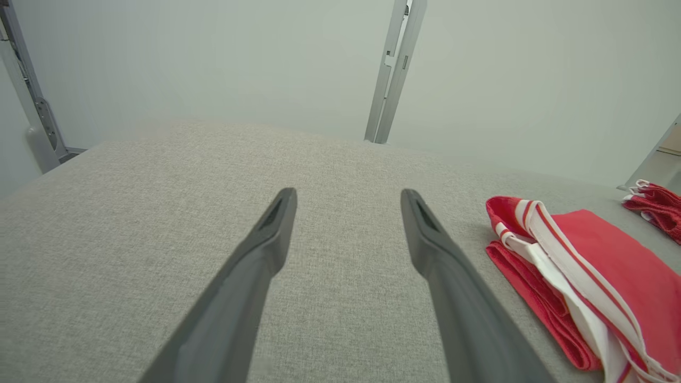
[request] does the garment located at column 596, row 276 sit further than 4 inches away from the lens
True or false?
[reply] True
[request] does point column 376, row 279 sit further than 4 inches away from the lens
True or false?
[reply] True
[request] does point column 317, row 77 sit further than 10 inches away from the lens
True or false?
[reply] True
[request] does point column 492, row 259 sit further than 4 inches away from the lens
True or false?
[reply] True
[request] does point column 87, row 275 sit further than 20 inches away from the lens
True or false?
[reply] False
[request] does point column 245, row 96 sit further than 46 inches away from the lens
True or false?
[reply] False
